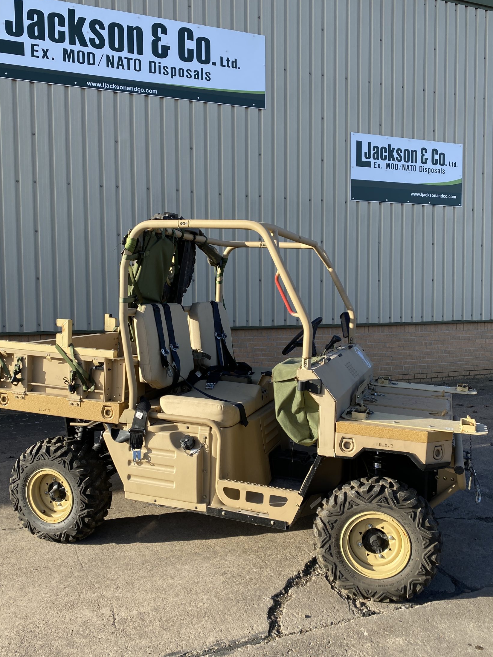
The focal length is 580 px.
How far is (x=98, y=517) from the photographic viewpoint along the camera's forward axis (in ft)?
13.7

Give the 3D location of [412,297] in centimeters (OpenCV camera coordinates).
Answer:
(297, -56, 1044)

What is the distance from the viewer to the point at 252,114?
9.16m

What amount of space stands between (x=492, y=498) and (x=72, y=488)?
144 inches

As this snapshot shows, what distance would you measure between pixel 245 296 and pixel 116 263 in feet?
6.80

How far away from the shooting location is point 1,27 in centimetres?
760

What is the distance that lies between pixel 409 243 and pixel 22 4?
23.2 ft

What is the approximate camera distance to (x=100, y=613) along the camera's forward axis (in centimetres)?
330

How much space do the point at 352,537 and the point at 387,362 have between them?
7.00 metres

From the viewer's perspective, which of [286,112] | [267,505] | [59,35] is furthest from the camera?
[286,112]

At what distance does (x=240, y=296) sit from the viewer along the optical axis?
913 cm

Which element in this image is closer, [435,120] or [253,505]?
[253,505]

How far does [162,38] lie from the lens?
847cm

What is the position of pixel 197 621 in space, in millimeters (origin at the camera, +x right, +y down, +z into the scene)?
(-276, 1661, 3238)

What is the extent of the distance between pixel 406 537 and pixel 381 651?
0.64 meters

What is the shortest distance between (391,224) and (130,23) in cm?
529

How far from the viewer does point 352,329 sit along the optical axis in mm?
4804

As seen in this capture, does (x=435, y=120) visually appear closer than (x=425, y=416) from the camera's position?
No

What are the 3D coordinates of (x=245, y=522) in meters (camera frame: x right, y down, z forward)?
(-0.01, 1.41, 4.19)

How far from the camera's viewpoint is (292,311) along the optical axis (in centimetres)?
361

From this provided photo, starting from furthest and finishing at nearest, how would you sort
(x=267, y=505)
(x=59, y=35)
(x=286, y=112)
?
(x=286, y=112)
(x=59, y=35)
(x=267, y=505)

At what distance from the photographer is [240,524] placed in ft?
14.9
